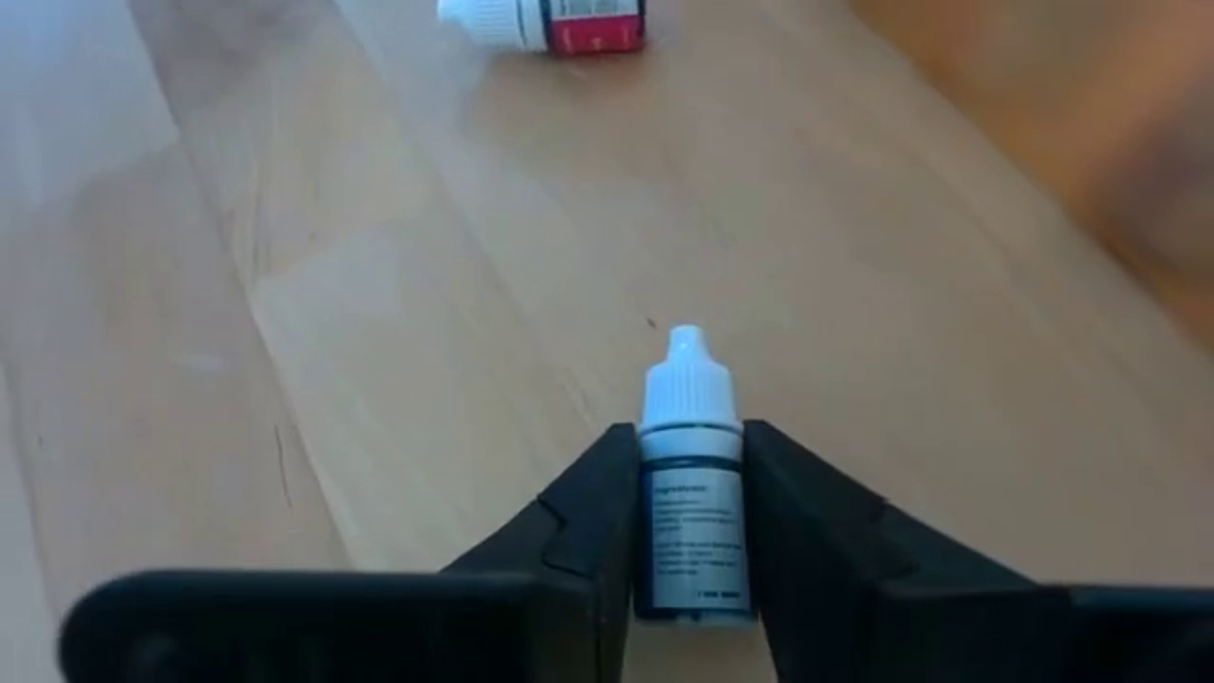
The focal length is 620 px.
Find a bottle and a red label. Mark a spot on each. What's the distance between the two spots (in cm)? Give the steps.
Bottle: at (693, 581), depth ≈ 8.4 cm
Red label: at (604, 35), depth ≈ 13.7 cm
Offset across the image ≈ 10.3 cm
Depth offset = 13.7 - 8.4 = 5.3 cm
Distance = sqrt(offset across the image^2 + depth offset^2) = sqrt(10.3^2 + 5.3^2) = 11.6 cm
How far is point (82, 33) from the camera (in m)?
0.146
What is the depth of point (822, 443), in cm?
10.4
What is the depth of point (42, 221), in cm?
12.6
